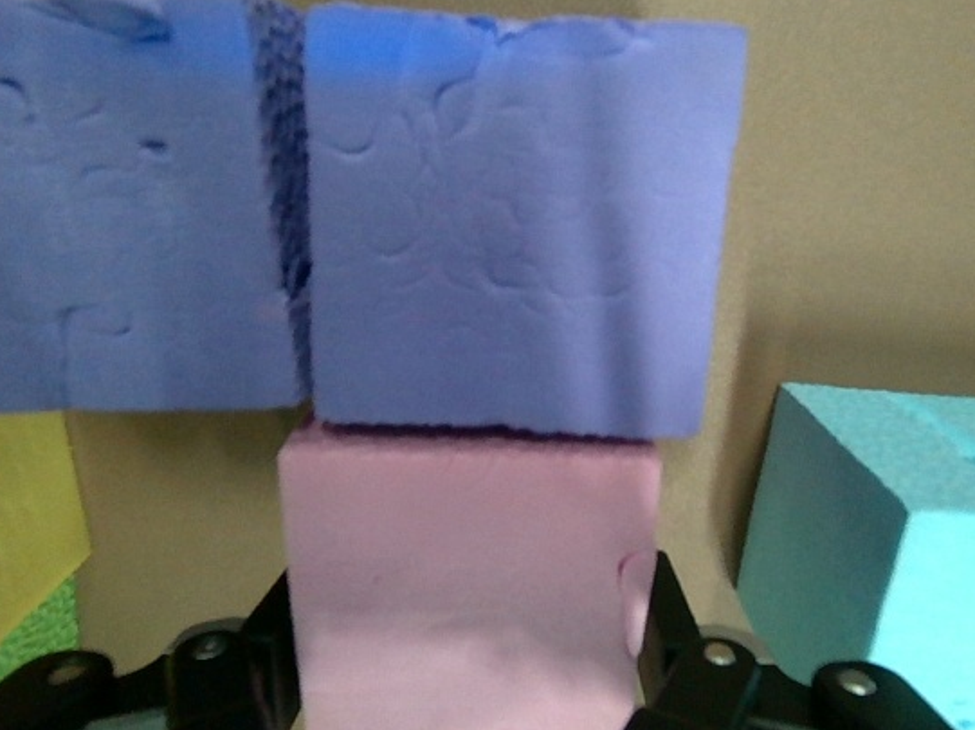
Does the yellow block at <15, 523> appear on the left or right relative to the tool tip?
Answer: Left.
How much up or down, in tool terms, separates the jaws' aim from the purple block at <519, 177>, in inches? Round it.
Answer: 4 in up.
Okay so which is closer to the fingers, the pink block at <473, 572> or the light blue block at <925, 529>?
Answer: The pink block.
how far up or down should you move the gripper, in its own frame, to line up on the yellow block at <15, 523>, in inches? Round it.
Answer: 1 in up.
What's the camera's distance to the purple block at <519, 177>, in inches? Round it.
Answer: 4 in.
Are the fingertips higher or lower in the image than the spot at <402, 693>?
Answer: Higher.
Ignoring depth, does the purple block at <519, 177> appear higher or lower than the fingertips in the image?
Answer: Higher.
